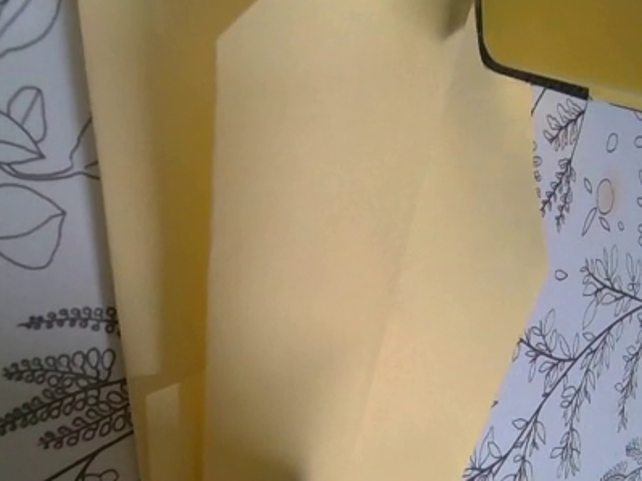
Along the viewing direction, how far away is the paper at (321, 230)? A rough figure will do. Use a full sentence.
The depth of the paper at (321, 230) is 9 centimetres.
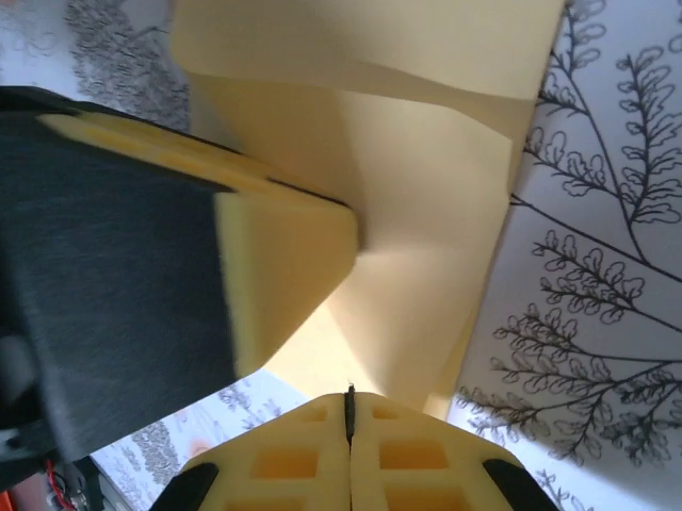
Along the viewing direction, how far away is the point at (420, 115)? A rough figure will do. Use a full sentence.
The depth of the point at (420, 115) is 8 centimetres.
